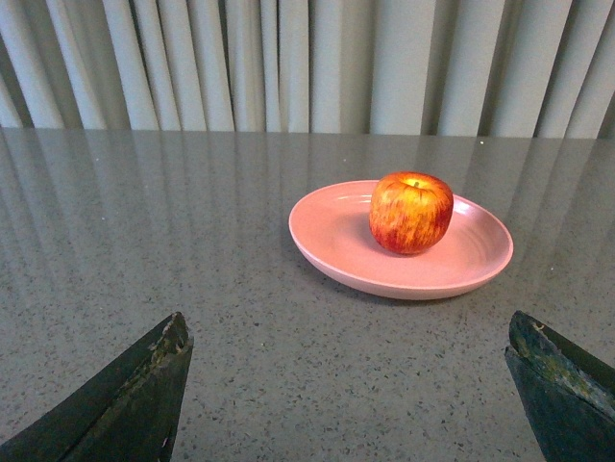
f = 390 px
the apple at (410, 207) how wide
Just about 65 mm.

